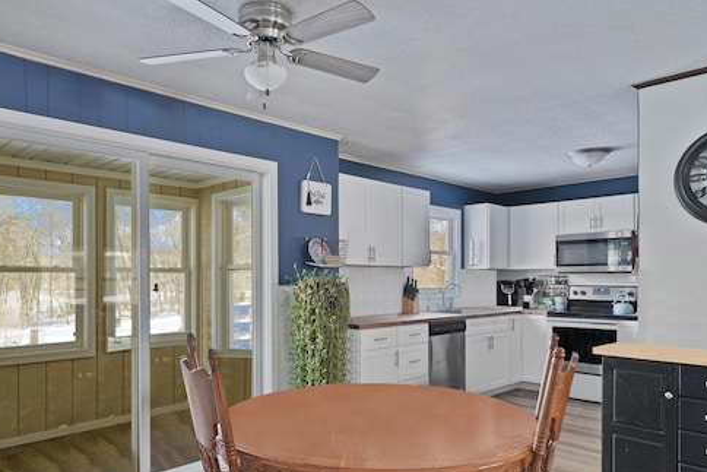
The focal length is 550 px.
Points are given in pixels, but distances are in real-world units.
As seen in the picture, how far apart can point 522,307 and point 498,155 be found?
7.62ft

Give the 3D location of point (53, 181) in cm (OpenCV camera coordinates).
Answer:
(-163, -29, 292)

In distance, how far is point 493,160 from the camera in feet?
17.4

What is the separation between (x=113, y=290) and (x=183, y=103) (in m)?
1.23

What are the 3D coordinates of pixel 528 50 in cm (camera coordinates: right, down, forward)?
(85, -91, 279)

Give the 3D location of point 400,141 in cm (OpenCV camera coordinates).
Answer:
(38, -78, 459)

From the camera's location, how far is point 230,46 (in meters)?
2.72

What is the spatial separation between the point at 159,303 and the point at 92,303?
401 mm

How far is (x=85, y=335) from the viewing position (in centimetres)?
303

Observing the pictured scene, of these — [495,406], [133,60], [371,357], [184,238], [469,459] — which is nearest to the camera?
[469,459]

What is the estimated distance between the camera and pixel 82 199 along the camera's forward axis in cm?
304

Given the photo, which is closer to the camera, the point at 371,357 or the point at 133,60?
the point at 133,60

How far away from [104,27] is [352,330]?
107 inches

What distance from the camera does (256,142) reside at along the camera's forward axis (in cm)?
384

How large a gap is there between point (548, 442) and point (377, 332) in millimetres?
2802

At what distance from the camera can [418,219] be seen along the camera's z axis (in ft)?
18.1

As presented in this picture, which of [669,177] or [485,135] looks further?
[485,135]

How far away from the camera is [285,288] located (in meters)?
3.87

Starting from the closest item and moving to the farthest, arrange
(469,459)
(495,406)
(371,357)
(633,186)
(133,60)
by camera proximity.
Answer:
(469,459) → (495,406) → (133,60) → (371,357) → (633,186)

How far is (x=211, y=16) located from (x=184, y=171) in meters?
1.67

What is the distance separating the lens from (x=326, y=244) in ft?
13.9

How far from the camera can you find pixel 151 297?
10.7 feet

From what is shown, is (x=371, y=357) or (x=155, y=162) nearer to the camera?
(x=155, y=162)
